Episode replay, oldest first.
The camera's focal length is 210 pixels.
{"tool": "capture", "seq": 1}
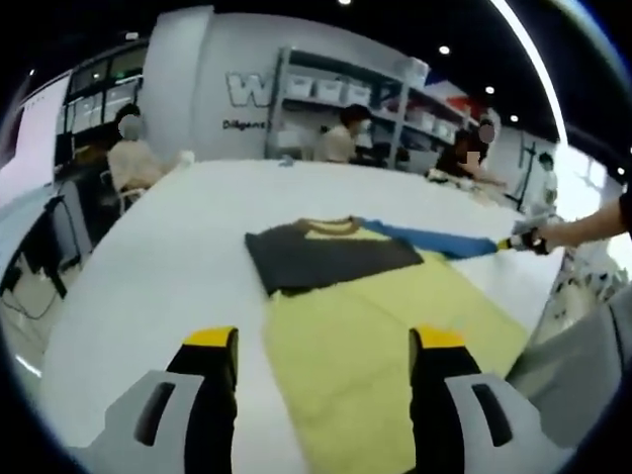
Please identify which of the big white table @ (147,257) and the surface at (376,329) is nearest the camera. surface at (376,329)
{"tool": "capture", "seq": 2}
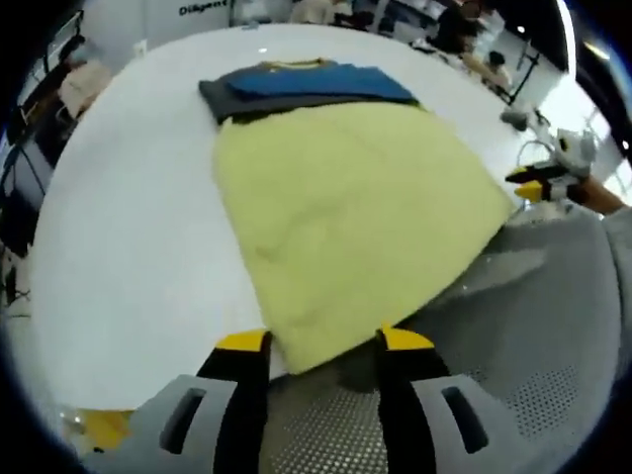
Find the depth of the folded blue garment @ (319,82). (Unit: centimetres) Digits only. 26.7
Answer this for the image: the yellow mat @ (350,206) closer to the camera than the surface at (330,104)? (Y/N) Y
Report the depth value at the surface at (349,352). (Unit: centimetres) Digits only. 13.0
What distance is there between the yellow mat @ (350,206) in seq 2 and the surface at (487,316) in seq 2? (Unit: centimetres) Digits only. 18.0
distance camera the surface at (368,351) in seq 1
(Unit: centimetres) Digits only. 20.4
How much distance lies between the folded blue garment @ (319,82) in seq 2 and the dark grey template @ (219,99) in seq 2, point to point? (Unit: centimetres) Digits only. 15.0
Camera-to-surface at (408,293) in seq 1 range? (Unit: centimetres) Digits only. 29.2
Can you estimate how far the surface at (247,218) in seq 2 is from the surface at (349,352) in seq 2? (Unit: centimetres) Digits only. 12.2
